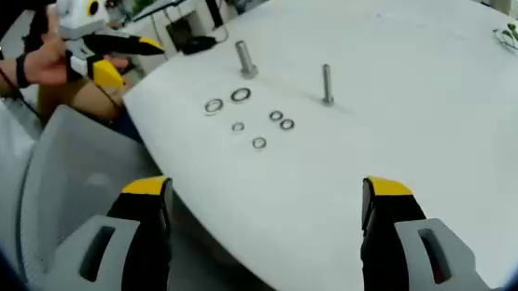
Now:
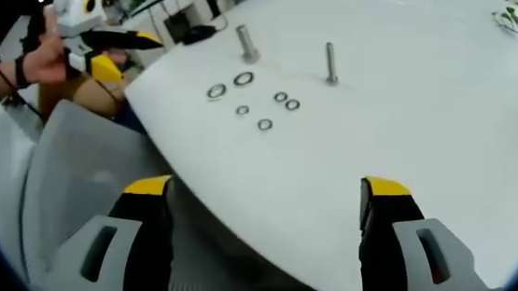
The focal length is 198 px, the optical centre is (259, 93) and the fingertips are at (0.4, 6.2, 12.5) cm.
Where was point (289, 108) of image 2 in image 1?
[284, 128]
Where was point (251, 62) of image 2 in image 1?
[249, 77]
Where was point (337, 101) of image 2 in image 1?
[332, 121]
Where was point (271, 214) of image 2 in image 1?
[262, 229]
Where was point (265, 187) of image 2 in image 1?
[258, 203]
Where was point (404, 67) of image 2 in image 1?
[401, 88]
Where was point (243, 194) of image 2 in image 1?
[236, 209]
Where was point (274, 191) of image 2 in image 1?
[267, 208]
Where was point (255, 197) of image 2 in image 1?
[247, 212]
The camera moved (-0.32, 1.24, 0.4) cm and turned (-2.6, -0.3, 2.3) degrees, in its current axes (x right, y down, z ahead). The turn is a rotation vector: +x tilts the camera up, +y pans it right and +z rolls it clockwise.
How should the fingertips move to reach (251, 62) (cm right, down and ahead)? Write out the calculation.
Same point in image 1: (249, 77)
Lens distortion: small
With the camera's turn undone = (249, 77) rotated by (2.6, 0.3, -2.3) degrees = (249, 68)
Disparity in y = 68 - 62 = 6 px, too small to triangulate
Depth ~ 35.5 cm
Right of the camera = (x - centre x) * depth / focal length = (251 - 259) * 35.5 / 198 = -1.4 cm
Down from the camera = (y - centre y) * depth / focal length = (62 - 93) * 35.5 / 198 = -5.6 cm
Offset = (right, down, depth) - fingertips = (-1.4, -5.6, 35.5) - (0.4, 6.2, 12.5) = (-1.8, -11.8, 23.0) cm
Would closing now pinch that exact spot? no
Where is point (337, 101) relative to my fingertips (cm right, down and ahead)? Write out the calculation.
Same point in image 1: (332, 121)
Lens distortion: small
With the camera's turn undone = (332, 121) rotated by (2.6, 0.3, -2.3) degrees = (334, 109)
Disparity in y = 109 - 101 = 8 px, too small to triangulate
Depth ~ 23.4 cm
Right of the camera ~ 9.8 cm
Down from the camera ~ 1.0 cm
Offset = (right, down, depth) - fingertips = (9.8, 1.0, 23.4) - (0.4, 6.2, 12.5) = (9.4, -5.2, 10.9) cm
Would closing now pinch that exact spot? no
